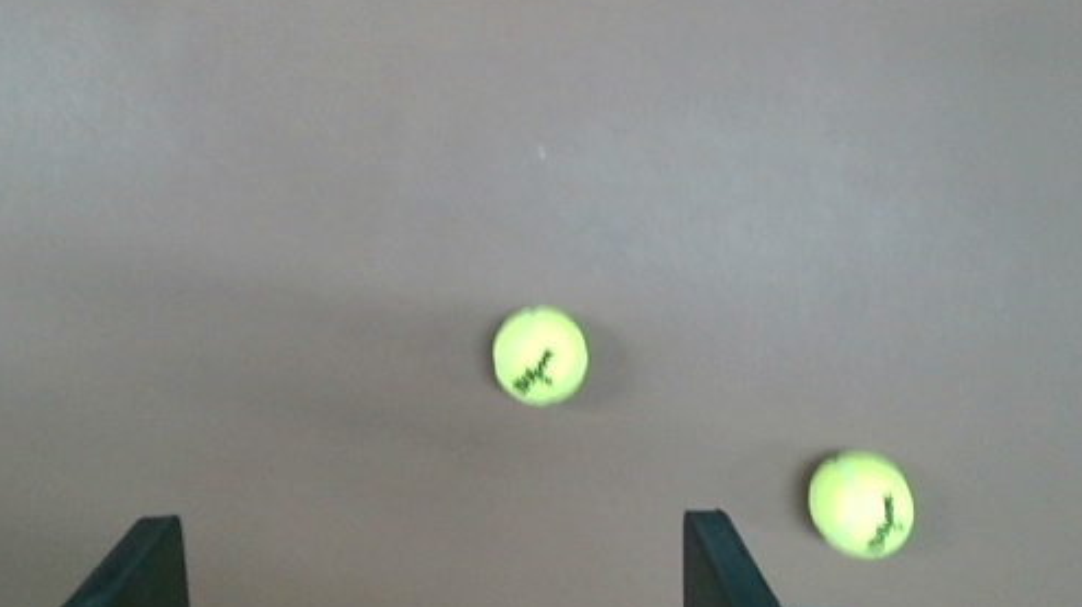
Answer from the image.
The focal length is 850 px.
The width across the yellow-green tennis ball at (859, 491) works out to 6.7 cm.
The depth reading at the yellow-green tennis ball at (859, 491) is 57.8 cm.
